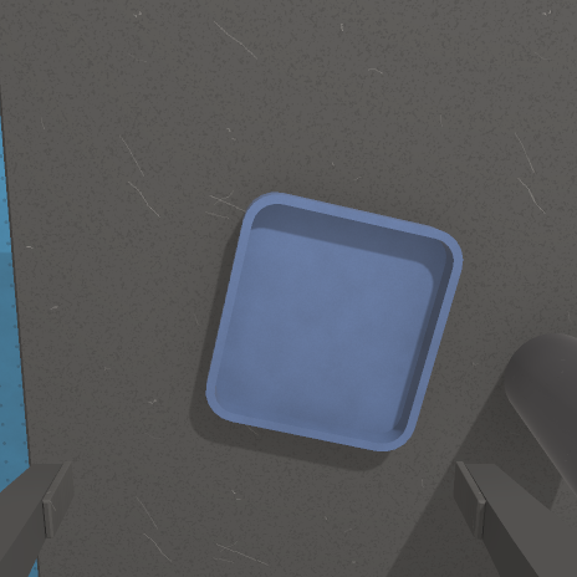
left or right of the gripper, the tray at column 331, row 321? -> right
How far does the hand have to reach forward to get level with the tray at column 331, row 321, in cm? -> 17.6 cm
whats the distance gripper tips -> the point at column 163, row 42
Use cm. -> 22.3 cm
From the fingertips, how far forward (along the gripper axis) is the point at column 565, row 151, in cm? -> 18.6 cm
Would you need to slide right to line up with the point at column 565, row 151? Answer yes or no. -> yes
